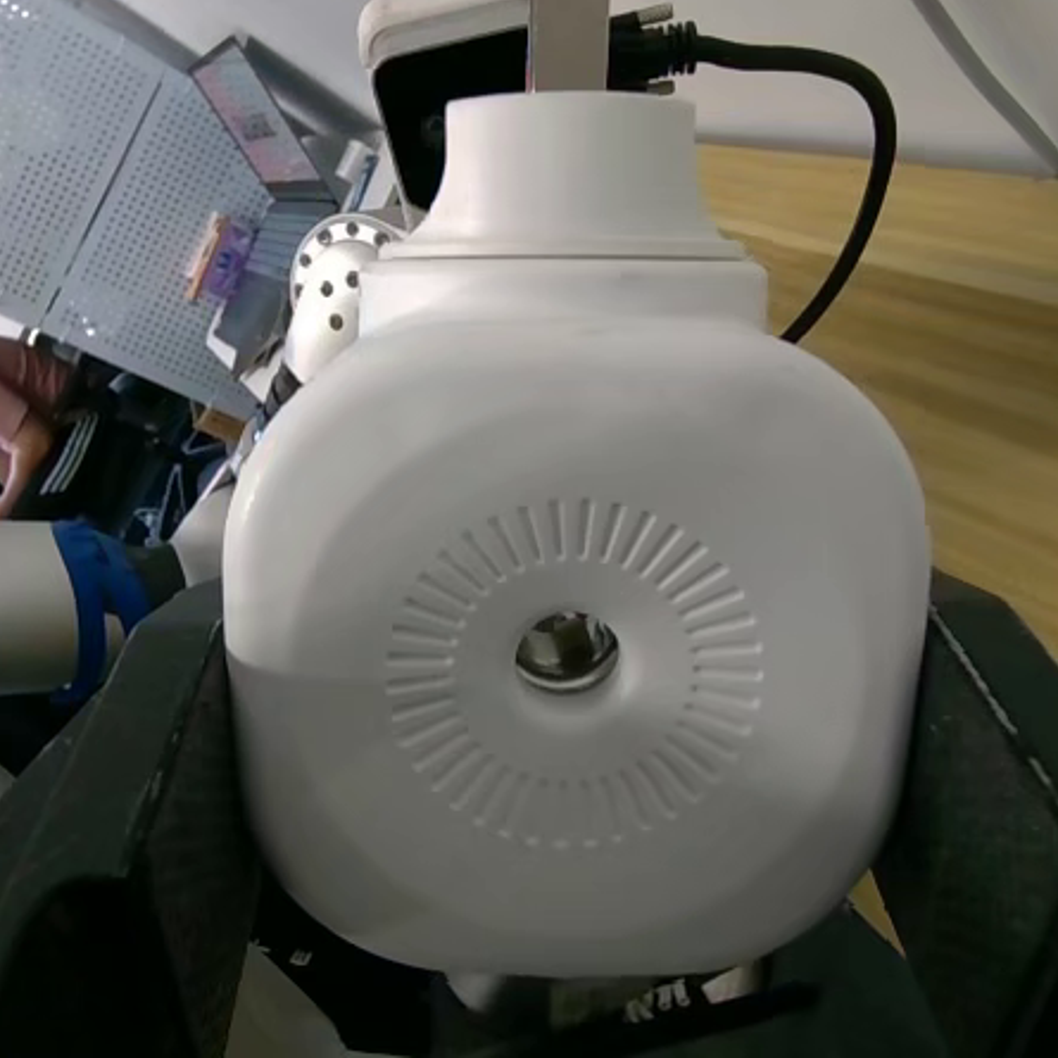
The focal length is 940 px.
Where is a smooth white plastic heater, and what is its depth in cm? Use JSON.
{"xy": [576, 552], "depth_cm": 7.1}
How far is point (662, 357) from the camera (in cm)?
6.9
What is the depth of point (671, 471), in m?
0.069
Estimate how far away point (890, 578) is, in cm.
7.1
